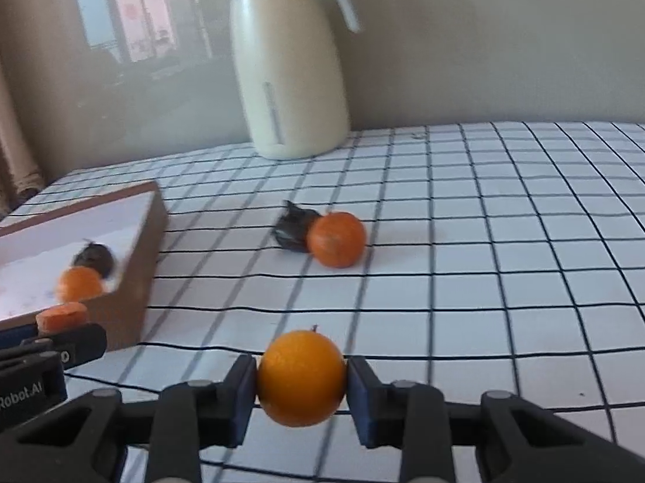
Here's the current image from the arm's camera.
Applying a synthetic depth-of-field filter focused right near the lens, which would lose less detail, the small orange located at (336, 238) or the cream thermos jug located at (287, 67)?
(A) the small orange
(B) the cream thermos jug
(A) the small orange
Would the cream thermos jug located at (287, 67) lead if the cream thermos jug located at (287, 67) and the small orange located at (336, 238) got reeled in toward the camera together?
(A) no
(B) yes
(A) no
